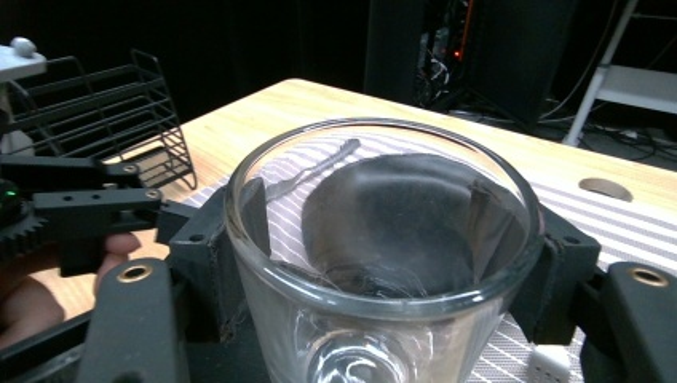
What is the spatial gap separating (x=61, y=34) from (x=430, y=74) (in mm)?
1485

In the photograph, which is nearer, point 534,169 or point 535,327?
point 535,327

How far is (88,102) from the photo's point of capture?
30.0 centimetres

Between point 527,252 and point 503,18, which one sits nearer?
point 527,252

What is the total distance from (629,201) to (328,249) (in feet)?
1.269

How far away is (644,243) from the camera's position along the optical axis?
0.312 m

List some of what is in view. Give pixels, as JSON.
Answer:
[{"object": "glass", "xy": [336, 334]}]

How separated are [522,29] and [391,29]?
57.4 cm

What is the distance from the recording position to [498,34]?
1.648 m

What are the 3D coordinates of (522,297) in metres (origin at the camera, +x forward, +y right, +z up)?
(0.083, 0.045, -0.025)

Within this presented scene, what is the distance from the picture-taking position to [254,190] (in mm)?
90

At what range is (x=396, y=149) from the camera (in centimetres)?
11.1

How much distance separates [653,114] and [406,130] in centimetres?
213.2

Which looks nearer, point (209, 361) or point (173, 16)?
point (209, 361)

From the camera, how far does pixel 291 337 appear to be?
0.220 feet

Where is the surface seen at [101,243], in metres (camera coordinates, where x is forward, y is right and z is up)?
(0.163, -0.112, -0.024)

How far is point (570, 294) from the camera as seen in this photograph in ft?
0.249

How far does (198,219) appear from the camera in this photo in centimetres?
8.1
